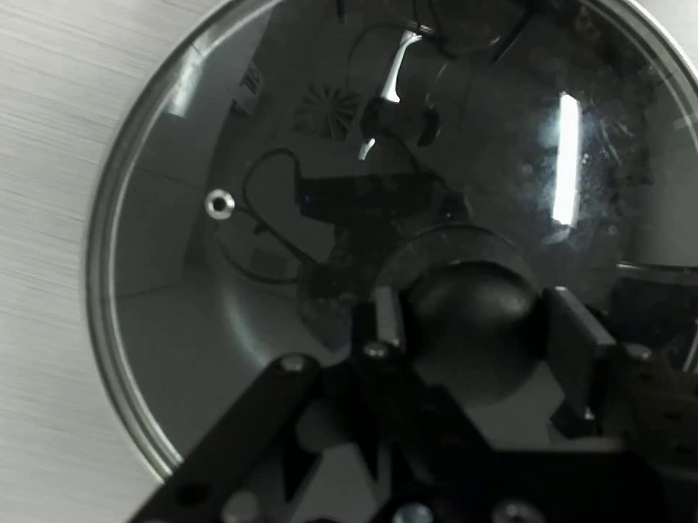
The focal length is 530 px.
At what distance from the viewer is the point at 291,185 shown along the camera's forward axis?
203 millimetres

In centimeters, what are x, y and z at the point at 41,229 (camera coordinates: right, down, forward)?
(-17.4, -1.8, 31.0)

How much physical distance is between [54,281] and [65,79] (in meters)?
0.113

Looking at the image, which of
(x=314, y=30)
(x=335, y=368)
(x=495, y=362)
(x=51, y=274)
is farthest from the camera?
(x=51, y=274)

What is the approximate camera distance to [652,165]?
20.8 centimetres

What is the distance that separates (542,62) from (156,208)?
15.6cm

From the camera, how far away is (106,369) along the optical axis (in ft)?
0.680

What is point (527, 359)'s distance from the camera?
15.6cm

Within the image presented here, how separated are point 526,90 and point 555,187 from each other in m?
0.039

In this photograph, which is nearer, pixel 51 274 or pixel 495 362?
pixel 495 362

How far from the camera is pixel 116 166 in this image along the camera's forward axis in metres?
0.201

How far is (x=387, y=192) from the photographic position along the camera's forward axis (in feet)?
0.670

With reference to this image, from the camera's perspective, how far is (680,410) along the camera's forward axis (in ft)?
0.312

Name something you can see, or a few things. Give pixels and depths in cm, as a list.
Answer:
- small round black knob (477, 330): 15.4 cm

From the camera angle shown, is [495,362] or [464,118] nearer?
[495,362]

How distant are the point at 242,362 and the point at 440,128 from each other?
0.392 ft

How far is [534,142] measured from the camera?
0.204m

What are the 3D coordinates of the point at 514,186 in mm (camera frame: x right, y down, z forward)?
(65, -29, 206)
